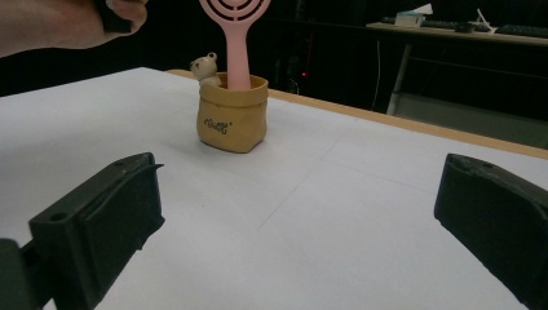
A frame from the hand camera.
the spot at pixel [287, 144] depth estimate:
35 cm.
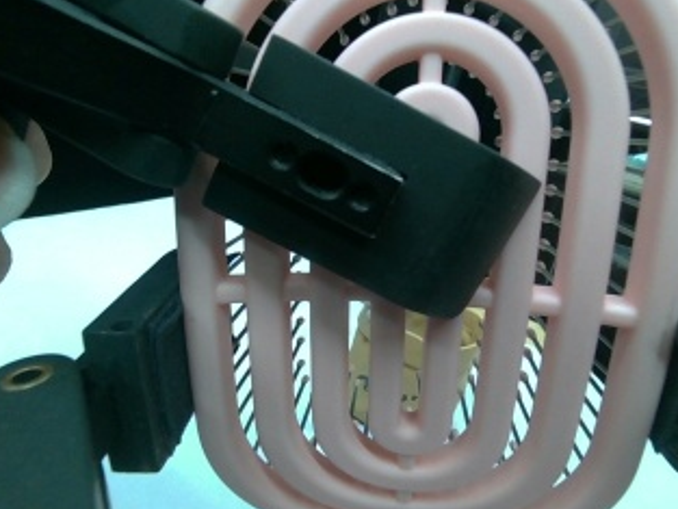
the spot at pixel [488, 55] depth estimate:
7 cm.
